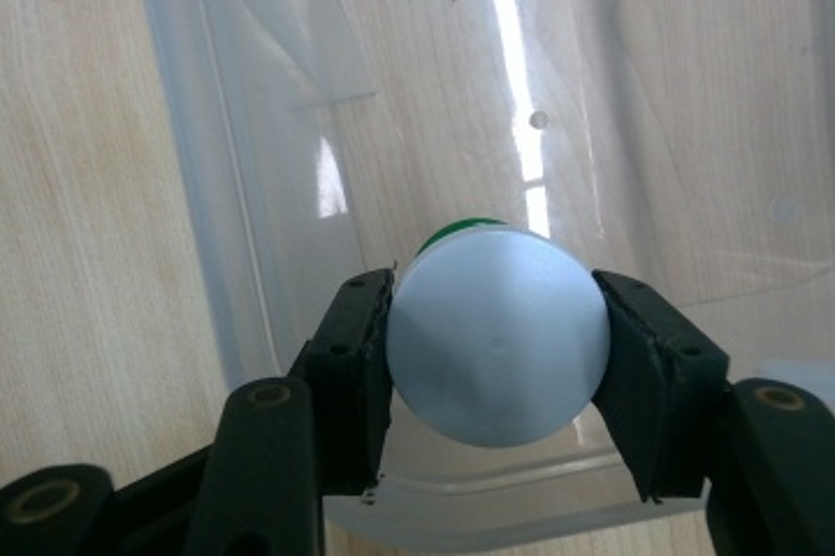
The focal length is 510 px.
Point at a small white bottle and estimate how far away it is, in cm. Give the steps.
Position in the image: (495, 348)
Edges: (498, 225), (498, 448)
Size in the image = 448 - 225 = 223 px
Actual size ≈ 4.0 cm
Depth = focal length · actual size / size in the image = 510 · 4.0 / 223 = 9.1 cm
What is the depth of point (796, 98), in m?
0.169
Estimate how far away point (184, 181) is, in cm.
16.9
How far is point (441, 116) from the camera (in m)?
0.167
